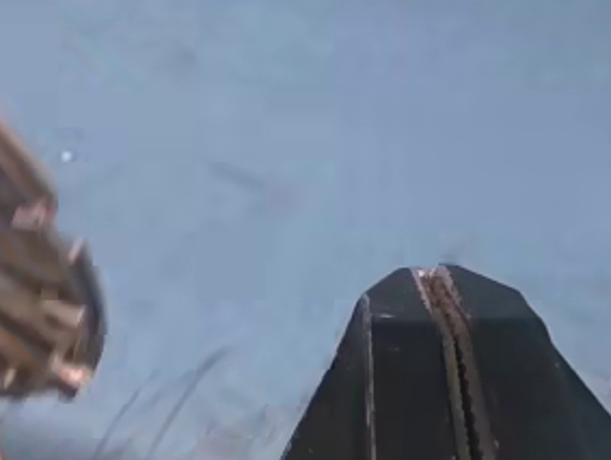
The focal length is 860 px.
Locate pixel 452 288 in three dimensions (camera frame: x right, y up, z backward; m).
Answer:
(0.016, -0.006, -0.091)

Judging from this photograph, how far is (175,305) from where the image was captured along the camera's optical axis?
0.237 m

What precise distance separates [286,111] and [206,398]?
11.7cm

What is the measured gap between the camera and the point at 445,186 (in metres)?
0.273

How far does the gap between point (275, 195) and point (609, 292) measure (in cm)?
10.4

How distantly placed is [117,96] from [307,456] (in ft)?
0.803

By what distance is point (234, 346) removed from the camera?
0.229 meters

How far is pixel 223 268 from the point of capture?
9.73 inches

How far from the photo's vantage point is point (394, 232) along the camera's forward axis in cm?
25.9

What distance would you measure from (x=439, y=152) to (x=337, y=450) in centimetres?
22.2

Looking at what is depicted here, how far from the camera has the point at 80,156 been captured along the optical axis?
277mm

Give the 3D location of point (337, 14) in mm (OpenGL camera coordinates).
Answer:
(13, 87, -340)

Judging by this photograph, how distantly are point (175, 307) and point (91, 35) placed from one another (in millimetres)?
135

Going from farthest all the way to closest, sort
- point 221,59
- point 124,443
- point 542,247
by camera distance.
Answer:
1. point 221,59
2. point 542,247
3. point 124,443

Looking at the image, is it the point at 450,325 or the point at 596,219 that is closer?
the point at 450,325

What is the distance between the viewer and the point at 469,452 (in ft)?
0.225

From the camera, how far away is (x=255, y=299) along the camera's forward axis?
0.787 feet

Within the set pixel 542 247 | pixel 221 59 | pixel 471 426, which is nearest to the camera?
pixel 471 426

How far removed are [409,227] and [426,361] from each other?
18.5 cm

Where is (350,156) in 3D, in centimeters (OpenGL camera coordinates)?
(1.5, 2.4, -28.2)

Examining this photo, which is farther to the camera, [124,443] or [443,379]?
[124,443]

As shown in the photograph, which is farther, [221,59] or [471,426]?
[221,59]

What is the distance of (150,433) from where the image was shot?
0.211 metres
